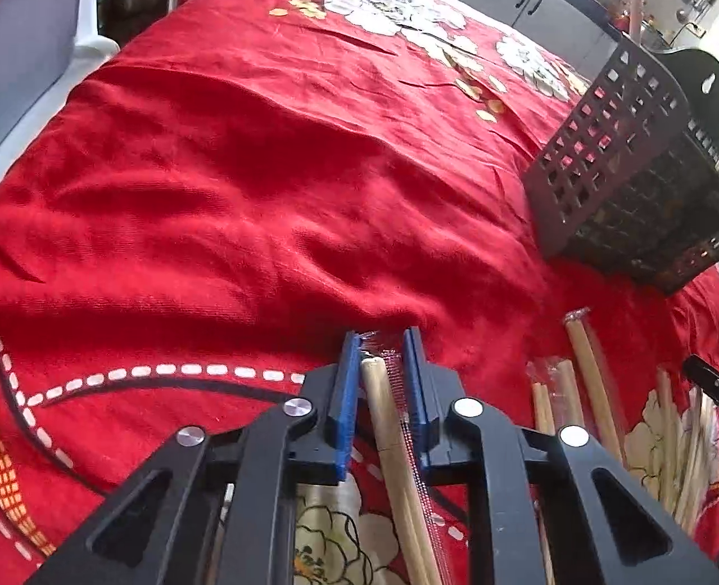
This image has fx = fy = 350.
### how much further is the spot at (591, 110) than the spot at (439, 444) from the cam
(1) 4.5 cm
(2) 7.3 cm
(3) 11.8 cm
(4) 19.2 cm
(2)

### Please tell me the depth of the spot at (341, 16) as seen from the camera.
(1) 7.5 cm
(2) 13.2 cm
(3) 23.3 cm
(3)

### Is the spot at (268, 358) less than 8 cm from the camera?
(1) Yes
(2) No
(2)

